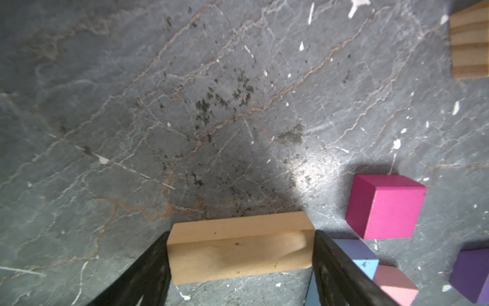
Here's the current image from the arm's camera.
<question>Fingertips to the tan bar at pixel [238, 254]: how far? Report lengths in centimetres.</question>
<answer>0.9</answer>
